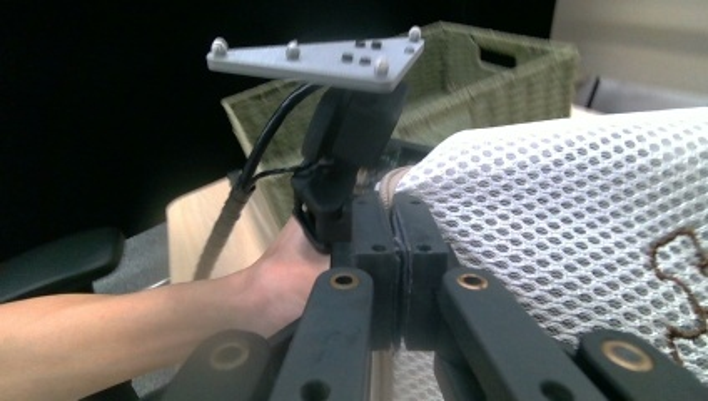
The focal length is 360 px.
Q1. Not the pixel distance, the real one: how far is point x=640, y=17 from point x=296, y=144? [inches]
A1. 52 in

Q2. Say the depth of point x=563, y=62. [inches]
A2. 16 in

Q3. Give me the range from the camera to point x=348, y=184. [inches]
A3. 7 in

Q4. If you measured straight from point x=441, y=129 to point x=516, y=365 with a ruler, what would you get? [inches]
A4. 14 in

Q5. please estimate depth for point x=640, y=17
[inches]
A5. 47 in

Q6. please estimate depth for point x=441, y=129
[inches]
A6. 15 in

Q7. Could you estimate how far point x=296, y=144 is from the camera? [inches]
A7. 23 in

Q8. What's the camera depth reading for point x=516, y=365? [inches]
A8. 2 in

